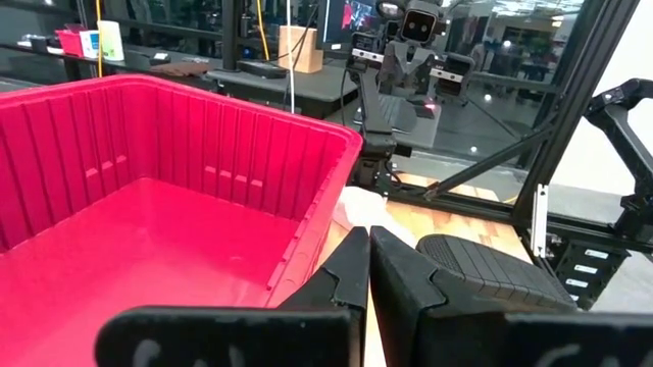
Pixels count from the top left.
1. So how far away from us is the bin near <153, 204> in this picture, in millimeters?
The bin near <153, 204> sits about 603 millimeters away.
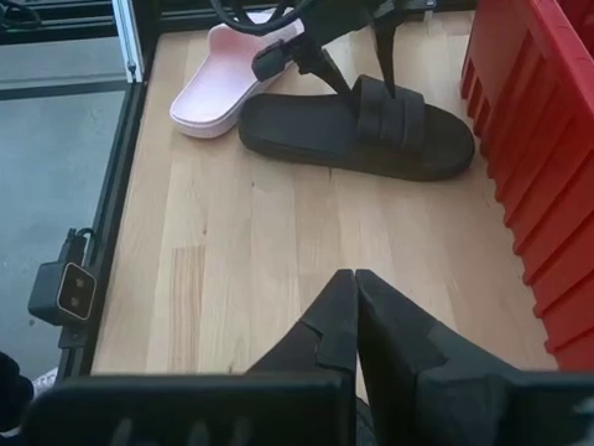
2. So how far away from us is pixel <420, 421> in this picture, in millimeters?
Pixel <420, 421> sits about 63 millimeters away.
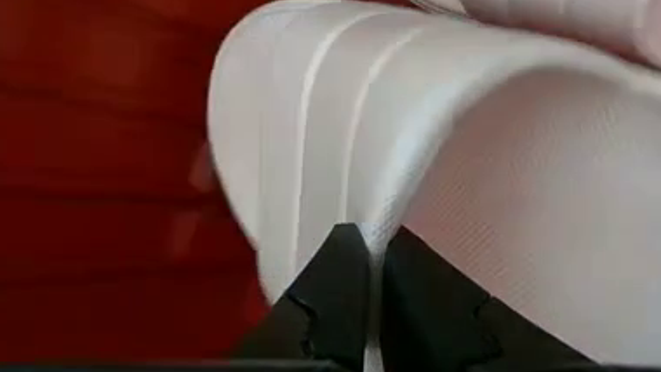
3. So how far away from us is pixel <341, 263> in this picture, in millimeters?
Pixel <341, 263> sits about 84 millimeters away.
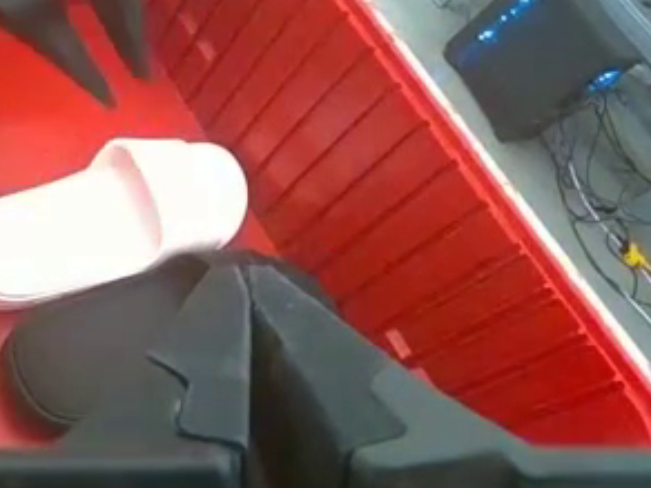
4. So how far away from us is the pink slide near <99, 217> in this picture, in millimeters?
The pink slide near <99, 217> sits about 509 millimeters away.
